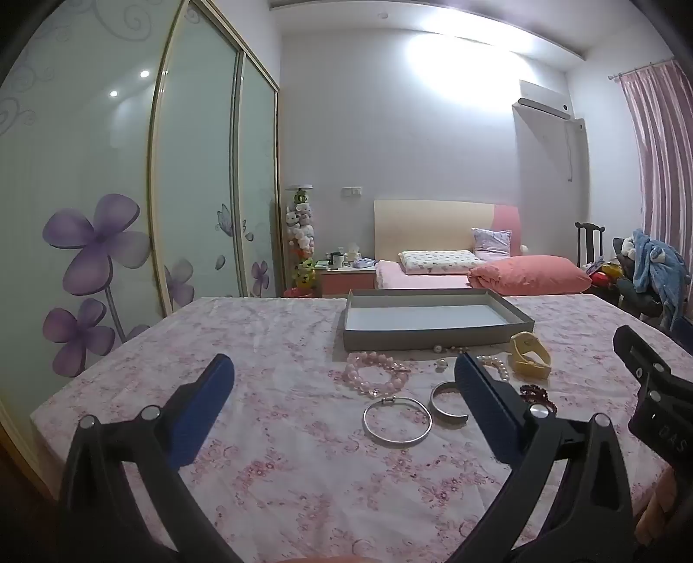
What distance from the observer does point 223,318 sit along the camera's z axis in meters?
0.515

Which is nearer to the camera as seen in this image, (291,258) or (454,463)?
(454,463)

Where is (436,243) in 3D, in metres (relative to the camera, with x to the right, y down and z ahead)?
(0.823, -0.355, 2.300)

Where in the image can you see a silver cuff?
(448, 402)

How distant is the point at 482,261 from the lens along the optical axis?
1933 millimetres

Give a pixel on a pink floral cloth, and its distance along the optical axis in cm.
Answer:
(282,454), 20.1 cm

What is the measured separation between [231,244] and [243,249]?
0.382 ft

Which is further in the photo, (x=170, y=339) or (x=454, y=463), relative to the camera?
(x=170, y=339)

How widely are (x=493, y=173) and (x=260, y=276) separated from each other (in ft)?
7.682

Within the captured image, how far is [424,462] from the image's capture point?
0.185 m

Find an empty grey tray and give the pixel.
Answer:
(433, 335)

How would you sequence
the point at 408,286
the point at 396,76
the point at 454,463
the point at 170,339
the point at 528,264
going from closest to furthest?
the point at 454,463
the point at 170,339
the point at 528,264
the point at 408,286
the point at 396,76

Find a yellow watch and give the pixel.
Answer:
(529, 358)

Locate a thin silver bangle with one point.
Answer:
[396, 421]

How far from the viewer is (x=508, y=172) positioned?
2.143 metres

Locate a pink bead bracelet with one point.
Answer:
[375,373]

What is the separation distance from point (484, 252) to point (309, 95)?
2.209m

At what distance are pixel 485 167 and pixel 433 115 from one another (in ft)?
2.333

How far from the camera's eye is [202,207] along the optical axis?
3.983 feet

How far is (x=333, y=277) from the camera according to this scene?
217.0cm

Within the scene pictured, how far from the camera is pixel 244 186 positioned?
1.650m

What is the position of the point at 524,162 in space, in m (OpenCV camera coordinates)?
(1.851, -1.246, 2.097)

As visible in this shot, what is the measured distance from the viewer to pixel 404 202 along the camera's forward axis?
2259 mm
